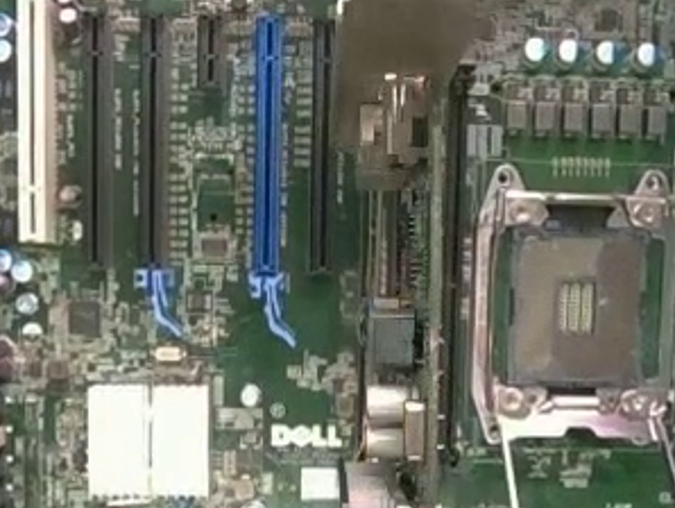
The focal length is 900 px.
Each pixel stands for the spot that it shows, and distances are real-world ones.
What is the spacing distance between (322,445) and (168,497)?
6.1 centimetres

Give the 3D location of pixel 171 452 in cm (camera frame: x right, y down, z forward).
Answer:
(-6.1, 7.3, 32.3)

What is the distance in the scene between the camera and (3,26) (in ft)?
1.066

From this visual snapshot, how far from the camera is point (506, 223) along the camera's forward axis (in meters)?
0.331

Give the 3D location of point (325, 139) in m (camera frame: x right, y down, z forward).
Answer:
(-0.004, -0.040, 0.332)

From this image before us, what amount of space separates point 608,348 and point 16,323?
22.0 cm

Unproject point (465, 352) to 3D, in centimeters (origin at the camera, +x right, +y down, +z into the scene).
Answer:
(4.8, 3.7, 33.2)

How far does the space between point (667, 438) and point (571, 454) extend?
0.118ft

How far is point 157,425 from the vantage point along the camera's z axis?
0.324m

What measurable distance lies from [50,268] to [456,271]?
14.9 centimetres

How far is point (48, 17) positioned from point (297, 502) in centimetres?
19.5

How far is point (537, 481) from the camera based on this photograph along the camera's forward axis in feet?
1.091

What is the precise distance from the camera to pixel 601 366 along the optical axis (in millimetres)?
332

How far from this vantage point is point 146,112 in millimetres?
328

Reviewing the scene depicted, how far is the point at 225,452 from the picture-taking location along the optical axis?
329 millimetres

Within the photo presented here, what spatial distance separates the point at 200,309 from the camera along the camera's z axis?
0.330 metres

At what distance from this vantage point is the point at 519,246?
333mm
